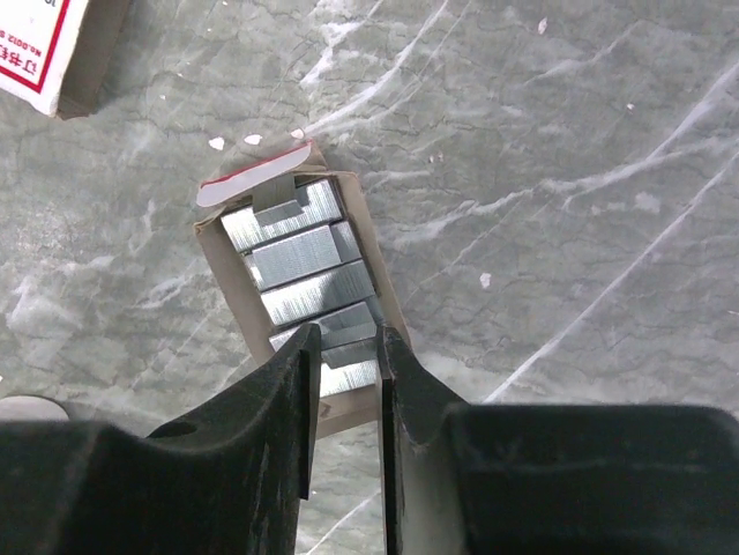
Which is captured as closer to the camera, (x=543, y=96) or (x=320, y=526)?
(x=543, y=96)

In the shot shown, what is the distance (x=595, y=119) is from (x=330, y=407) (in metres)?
0.124

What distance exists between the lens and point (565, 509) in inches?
1.16

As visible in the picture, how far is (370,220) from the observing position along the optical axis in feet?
0.505

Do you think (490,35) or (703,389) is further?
(703,389)

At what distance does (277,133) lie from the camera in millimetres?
147

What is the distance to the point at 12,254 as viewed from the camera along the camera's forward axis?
16.1 cm

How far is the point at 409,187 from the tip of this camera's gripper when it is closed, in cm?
4.9

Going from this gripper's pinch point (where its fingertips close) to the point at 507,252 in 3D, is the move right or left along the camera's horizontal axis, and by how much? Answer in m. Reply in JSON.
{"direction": "right", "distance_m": 0.050}

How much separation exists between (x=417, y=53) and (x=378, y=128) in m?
0.023

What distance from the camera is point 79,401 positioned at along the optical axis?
0.181m

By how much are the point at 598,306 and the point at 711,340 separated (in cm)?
4.3

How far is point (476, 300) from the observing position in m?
0.166

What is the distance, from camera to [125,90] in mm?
143

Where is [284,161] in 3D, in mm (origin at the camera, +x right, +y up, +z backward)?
(-24, 33, -143)

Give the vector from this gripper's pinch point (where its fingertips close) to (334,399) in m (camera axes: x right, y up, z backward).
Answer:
(-0.006, -0.024, -0.024)

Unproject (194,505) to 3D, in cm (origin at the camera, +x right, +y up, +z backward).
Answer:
(-1.8, -2.3, -5.1)

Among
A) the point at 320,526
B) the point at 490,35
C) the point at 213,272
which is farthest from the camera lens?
the point at 320,526

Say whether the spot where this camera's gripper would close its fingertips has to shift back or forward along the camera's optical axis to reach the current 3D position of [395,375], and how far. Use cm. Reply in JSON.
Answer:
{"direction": "back", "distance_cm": 4.5}

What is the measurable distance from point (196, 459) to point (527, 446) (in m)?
0.031

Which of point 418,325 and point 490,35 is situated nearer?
point 490,35

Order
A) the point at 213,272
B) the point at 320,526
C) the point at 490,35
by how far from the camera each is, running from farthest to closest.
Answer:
1. the point at 320,526
2. the point at 213,272
3. the point at 490,35

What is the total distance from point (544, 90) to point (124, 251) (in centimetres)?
13.8

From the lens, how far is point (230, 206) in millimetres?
148

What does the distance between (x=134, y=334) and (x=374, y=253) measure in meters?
0.088

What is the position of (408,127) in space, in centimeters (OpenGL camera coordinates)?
(1.1, 4.4, -14.6)

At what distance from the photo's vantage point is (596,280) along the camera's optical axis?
163 millimetres
